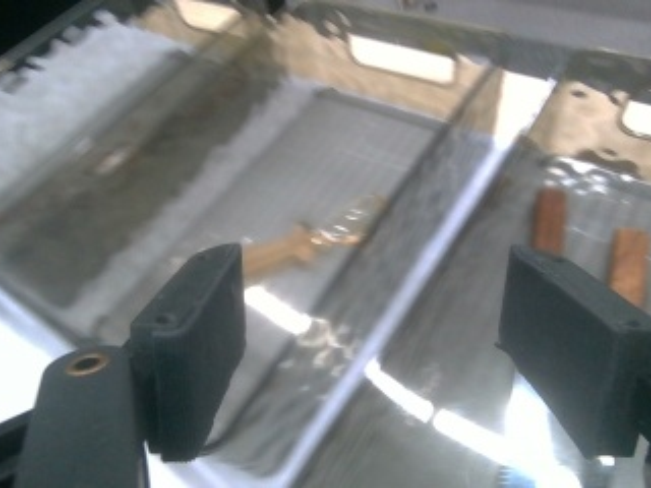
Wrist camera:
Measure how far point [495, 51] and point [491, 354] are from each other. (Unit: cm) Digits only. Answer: 17.4
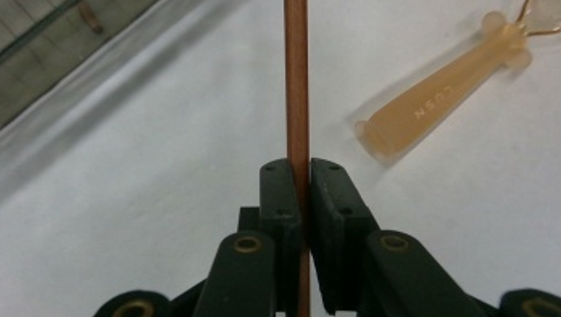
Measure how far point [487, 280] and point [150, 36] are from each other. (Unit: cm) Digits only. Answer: 17.3
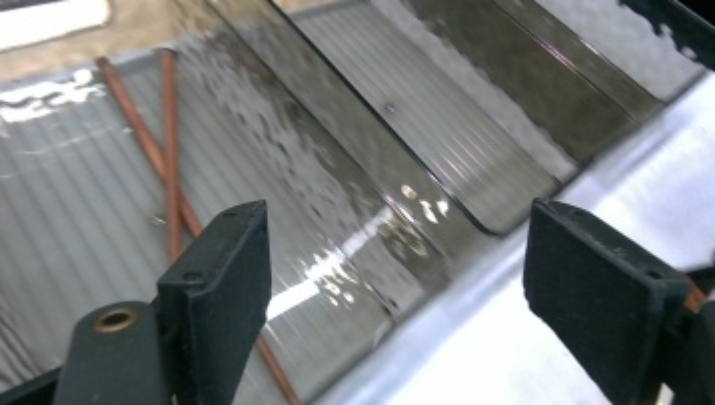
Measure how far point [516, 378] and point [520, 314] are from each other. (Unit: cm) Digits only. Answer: 3.9
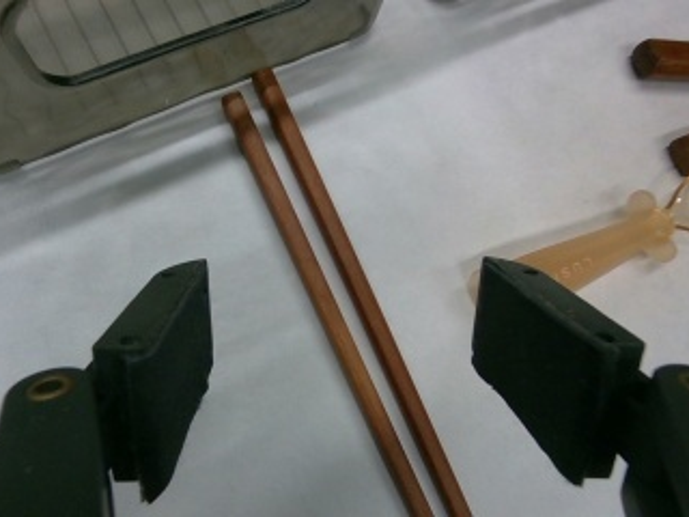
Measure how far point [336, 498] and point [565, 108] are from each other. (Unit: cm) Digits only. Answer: 16.9
